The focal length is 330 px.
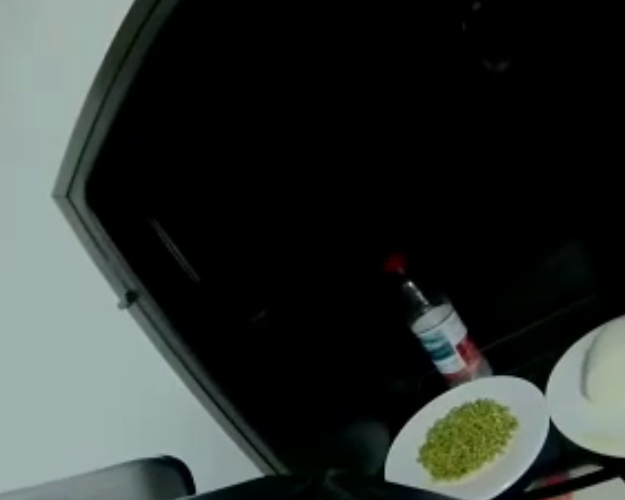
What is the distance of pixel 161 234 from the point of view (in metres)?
0.237

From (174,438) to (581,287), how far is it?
0.786m

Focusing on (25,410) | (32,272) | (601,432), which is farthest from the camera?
(32,272)

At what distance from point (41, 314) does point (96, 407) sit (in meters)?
0.228

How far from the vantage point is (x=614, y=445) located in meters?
0.138

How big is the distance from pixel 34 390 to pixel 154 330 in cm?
55.3

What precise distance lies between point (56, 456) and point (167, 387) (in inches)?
10.88

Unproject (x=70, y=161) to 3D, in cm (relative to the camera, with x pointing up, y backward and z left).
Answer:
(6.5, -20.2, 16.3)

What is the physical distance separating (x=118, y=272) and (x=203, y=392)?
0.329ft

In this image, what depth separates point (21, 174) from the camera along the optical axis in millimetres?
699

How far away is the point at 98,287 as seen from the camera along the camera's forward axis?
0.703 metres

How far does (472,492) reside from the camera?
185 millimetres

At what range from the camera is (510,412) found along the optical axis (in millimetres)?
231

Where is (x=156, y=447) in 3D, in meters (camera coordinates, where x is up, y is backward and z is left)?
(-0.405, -0.592, 0.334)

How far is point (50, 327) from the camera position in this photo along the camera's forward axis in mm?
584

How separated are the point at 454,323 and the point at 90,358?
2.275ft

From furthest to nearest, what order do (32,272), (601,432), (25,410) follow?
(32,272)
(25,410)
(601,432)

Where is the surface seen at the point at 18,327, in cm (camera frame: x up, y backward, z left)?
(-13.2, -53.9, 59.0)

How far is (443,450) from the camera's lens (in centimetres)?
23.9

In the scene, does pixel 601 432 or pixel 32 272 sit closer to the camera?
pixel 601 432

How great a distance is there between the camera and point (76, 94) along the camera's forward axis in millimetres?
654
